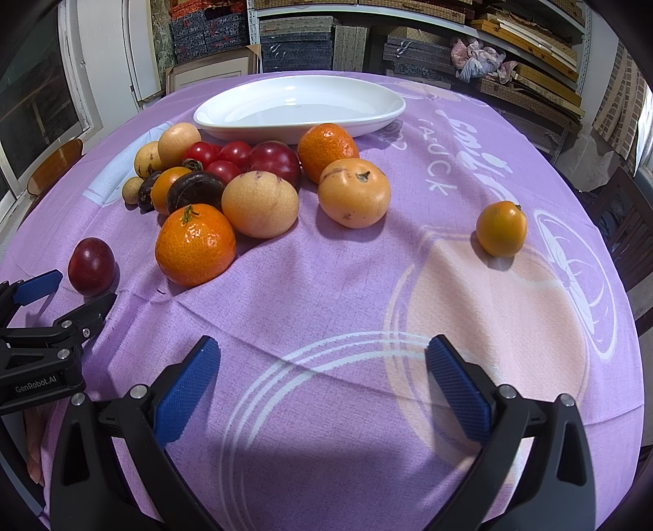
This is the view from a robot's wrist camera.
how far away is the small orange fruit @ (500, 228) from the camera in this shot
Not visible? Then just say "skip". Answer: 12.7 centimetres or so.
